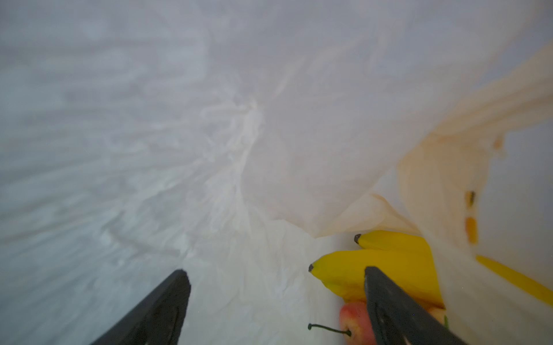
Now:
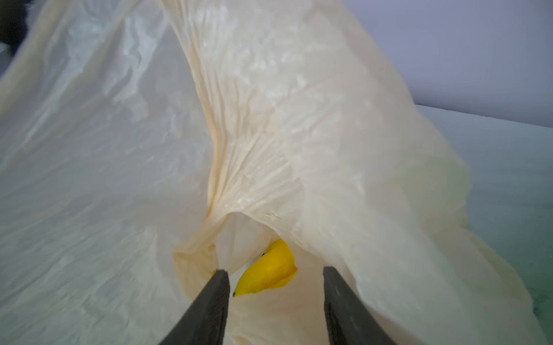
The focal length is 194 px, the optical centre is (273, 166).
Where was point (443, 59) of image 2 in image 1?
out of view
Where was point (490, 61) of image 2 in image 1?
out of view
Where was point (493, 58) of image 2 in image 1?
out of view
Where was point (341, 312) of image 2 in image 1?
on the gripper
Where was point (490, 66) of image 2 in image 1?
out of view
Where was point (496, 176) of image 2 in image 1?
out of view
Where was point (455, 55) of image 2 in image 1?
out of view
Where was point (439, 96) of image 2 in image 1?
out of view
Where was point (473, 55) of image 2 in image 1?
out of view
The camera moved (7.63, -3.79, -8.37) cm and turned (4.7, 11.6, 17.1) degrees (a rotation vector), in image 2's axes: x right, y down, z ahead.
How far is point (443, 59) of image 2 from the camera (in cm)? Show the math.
Same point in image 1: out of view, so can't triangulate
Estimated depth ≈ 35.1 cm
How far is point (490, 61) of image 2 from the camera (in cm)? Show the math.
Same point in image 1: out of view, so can't triangulate
Estimated depth ≈ 31.0 cm
